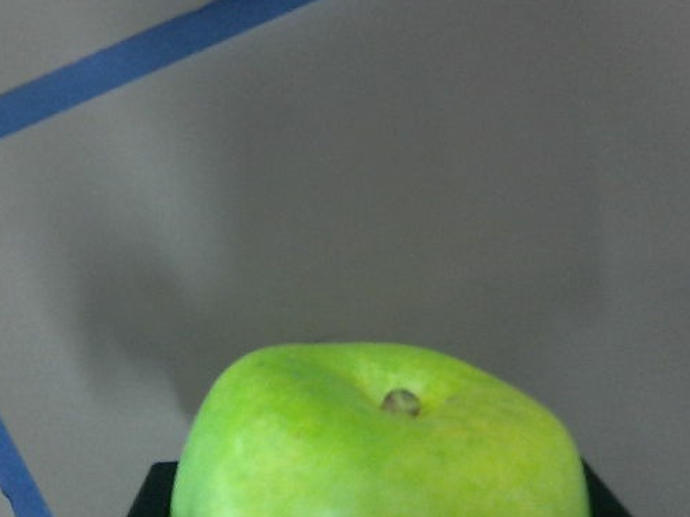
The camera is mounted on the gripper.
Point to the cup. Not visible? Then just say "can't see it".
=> can't see it
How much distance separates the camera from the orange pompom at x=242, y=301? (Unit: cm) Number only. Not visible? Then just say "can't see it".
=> can't see it
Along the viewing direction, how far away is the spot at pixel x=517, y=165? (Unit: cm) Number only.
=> 16.2
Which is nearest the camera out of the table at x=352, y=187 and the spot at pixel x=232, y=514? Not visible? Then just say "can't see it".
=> spot at pixel x=232, y=514
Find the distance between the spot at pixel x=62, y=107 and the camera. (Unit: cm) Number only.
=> 15.3
